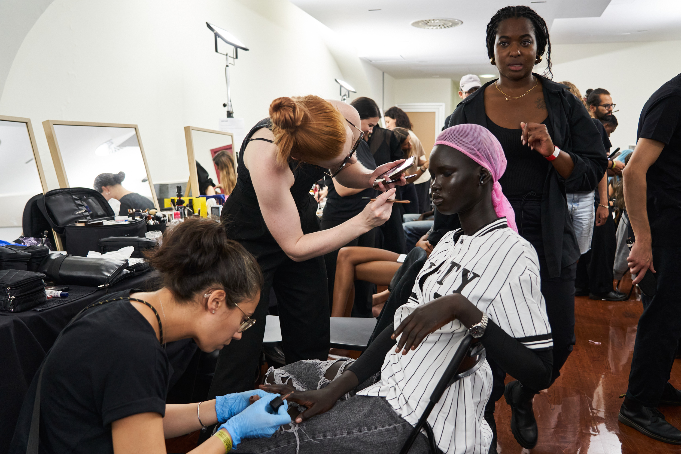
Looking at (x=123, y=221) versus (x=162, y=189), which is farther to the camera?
(x=162, y=189)

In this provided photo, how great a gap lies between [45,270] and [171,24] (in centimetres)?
272

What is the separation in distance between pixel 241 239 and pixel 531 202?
980 mm

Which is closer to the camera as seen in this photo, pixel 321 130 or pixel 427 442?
pixel 427 442

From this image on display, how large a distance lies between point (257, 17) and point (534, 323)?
516cm

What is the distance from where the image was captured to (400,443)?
3.54 ft

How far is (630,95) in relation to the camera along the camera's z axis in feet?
27.8

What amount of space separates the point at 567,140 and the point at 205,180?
305 cm

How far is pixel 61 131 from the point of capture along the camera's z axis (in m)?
2.80

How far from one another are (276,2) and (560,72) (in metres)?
5.84

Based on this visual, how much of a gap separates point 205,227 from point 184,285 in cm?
13

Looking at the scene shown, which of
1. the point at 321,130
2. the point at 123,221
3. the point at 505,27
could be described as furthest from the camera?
the point at 123,221

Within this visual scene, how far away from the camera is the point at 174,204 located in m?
3.44

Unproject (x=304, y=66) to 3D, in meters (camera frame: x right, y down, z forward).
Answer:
(-0.51, -2.29, 6.88)

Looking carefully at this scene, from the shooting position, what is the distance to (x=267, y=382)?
144cm

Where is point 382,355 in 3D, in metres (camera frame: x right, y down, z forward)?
(0.11, 0.34, 1.30)

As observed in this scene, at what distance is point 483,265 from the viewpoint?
1.18 meters

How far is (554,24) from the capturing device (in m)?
7.19

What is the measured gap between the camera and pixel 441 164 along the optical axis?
4.27 feet

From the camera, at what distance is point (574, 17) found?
20.4 ft

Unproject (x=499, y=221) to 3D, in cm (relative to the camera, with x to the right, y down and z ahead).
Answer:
(42, -2, 128)

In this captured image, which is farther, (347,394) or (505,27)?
(505,27)

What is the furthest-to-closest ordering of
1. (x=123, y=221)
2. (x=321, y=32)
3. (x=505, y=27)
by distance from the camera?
(x=321, y=32) → (x=123, y=221) → (x=505, y=27)
